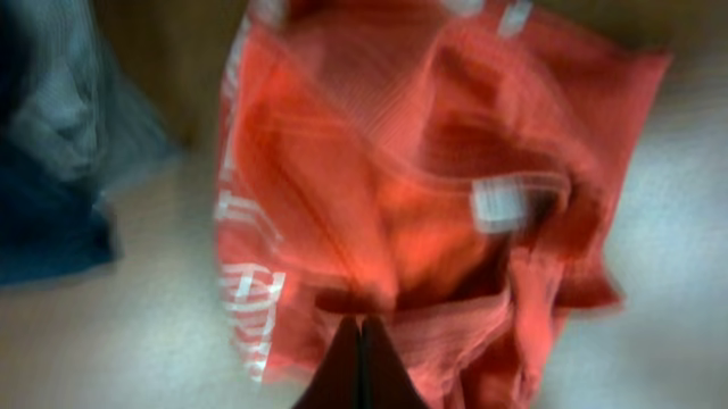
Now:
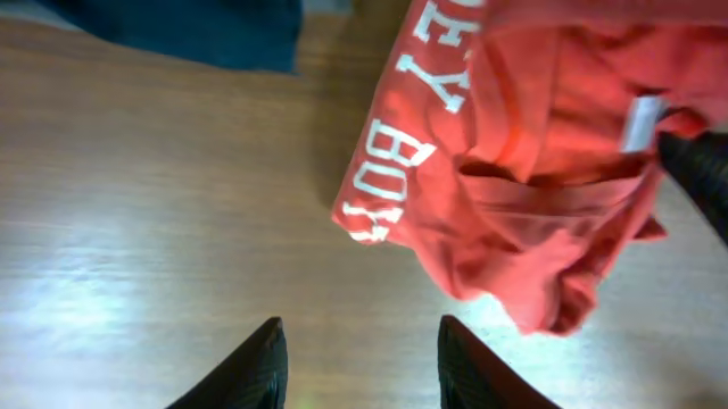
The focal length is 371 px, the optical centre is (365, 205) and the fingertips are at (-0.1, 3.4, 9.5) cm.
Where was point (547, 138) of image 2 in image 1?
[398, 245]
